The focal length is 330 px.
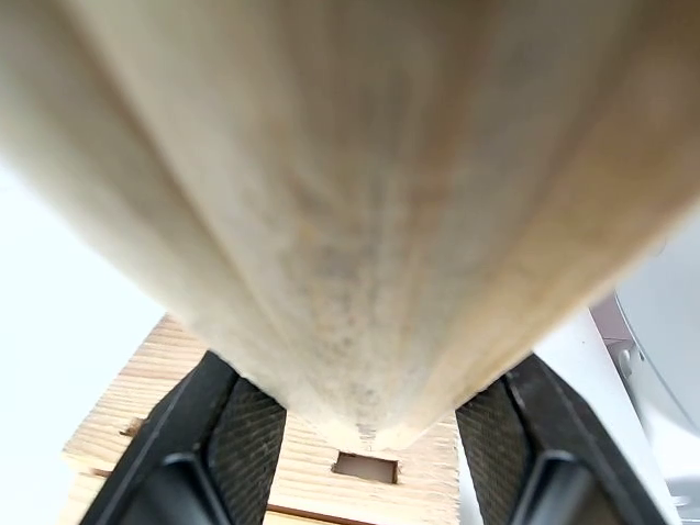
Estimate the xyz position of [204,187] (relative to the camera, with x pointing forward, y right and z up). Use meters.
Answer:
(0.041, -0.017, 0.009)

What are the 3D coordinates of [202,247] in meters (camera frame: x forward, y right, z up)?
(0.046, -0.020, 0.002)

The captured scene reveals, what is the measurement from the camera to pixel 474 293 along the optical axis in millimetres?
47

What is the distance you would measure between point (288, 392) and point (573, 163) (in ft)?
0.204

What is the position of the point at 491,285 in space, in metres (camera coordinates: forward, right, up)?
(0.046, 0.020, -0.003)

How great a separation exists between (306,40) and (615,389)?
317mm

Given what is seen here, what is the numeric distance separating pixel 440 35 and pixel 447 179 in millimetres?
13

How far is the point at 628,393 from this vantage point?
23.9 cm

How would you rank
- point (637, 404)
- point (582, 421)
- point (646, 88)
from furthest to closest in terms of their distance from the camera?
point (637, 404)
point (582, 421)
point (646, 88)

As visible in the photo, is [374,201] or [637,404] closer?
[374,201]

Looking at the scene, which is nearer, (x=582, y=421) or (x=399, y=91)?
(x=399, y=91)

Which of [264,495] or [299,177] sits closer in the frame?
[299,177]

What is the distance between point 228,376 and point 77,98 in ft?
0.155

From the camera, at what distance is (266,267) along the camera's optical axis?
0.047 m

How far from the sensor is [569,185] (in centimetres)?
3.8

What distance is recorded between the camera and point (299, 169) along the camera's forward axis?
1.49 inches

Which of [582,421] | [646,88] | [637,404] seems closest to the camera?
[646,88]

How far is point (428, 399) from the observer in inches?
2.63

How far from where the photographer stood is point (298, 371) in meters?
0.062

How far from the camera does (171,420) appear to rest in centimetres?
5.7

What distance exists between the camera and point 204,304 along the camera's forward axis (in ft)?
0.175

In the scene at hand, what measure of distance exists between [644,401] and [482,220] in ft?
0.948

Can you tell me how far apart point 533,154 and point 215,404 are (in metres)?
0.062
